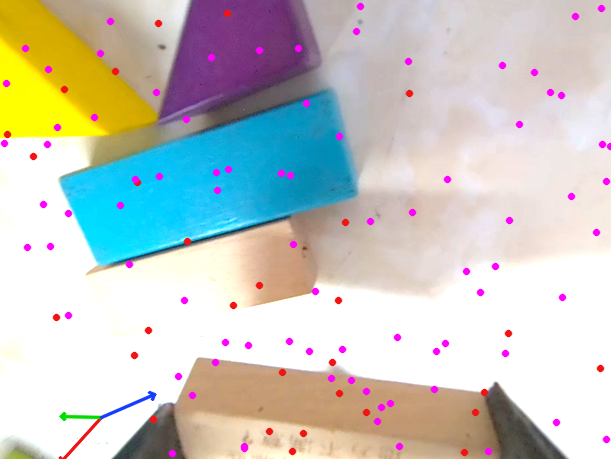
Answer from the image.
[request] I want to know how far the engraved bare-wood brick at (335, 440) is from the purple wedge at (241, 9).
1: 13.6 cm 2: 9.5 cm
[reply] 2
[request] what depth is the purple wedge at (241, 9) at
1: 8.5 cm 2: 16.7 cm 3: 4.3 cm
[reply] 1
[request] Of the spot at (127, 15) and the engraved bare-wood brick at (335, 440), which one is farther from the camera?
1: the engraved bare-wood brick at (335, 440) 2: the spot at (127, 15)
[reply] 2
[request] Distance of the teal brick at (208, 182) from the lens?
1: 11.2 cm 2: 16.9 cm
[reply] 1
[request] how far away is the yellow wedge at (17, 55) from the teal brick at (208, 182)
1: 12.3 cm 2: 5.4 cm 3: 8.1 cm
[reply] 2
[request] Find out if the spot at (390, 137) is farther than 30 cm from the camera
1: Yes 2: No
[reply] 2
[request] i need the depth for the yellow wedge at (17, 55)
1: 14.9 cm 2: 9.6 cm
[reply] 2
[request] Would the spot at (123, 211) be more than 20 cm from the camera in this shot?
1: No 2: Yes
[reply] 1
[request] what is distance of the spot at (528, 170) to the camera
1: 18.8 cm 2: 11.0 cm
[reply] 2
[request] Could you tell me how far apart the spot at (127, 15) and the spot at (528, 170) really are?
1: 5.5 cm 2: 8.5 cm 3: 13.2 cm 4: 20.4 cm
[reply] 3
